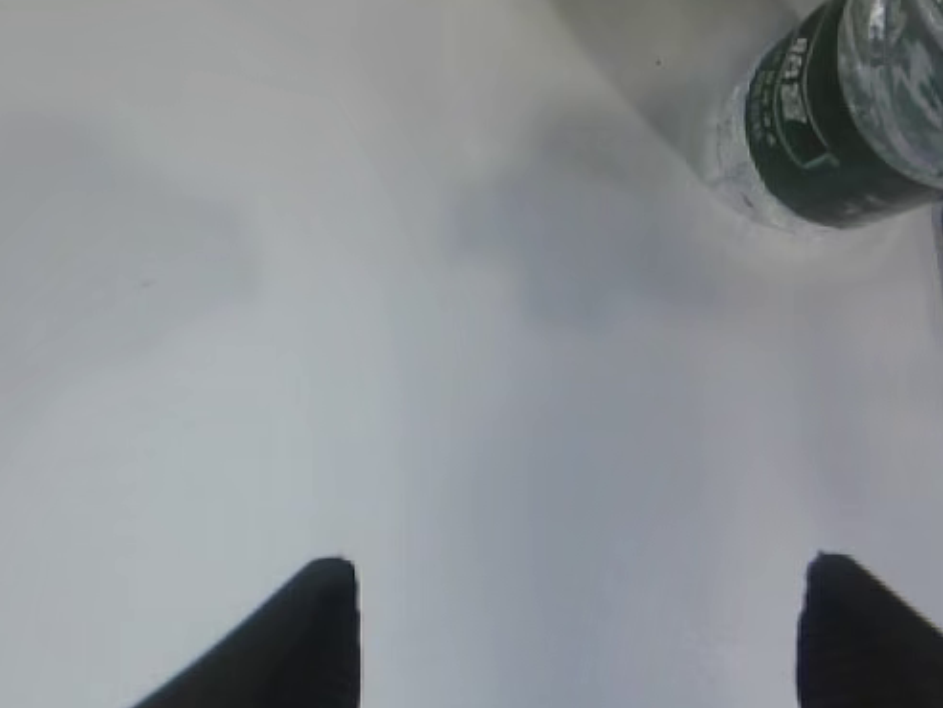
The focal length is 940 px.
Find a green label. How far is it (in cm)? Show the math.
Pixel: (813, 156)
Edge pixels: (785, 40), (868, 220)
Size in pixels = sqrt((868 - 785)^2 + (220 - 40)^2) = 198 px
Physical size ≈ 5.2 cm
Distance = focal length * physical size / size in pixels = 940 * 5.2 / 198 = 24.7 cm
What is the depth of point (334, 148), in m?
0.27
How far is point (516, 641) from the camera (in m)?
0.28
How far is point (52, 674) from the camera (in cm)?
25.1
